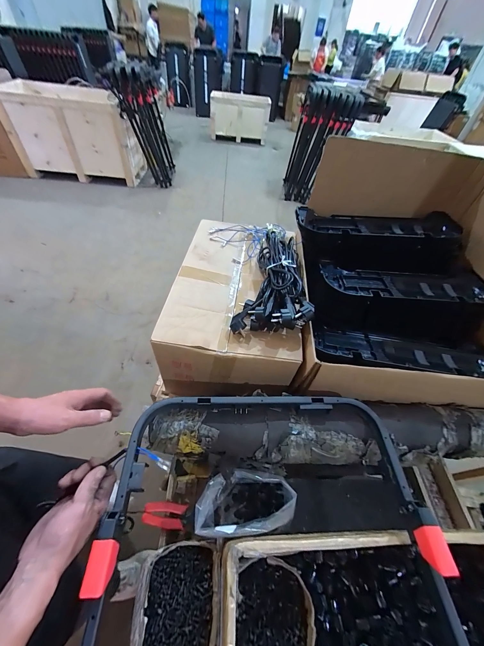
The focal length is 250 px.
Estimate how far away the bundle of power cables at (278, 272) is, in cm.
65.7
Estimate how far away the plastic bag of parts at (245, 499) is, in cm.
54.5
